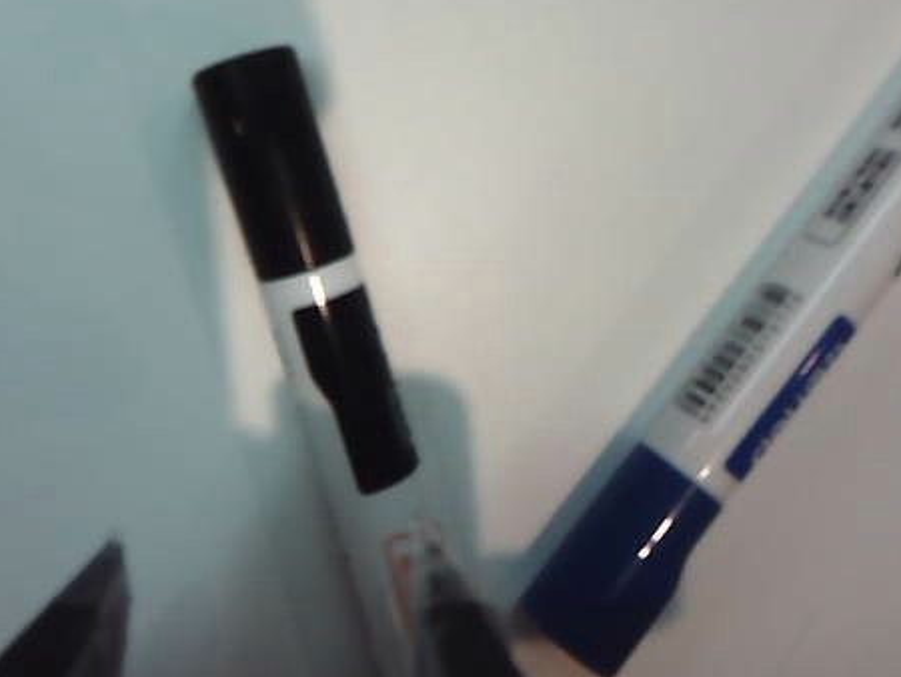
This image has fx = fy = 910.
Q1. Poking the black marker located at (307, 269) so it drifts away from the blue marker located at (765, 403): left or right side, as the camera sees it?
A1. right

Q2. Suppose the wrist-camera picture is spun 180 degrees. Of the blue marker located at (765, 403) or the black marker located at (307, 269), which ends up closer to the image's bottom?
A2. the black marker

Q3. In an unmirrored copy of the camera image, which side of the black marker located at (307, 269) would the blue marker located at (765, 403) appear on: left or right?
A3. right

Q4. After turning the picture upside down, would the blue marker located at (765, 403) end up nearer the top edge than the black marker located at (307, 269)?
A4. yes

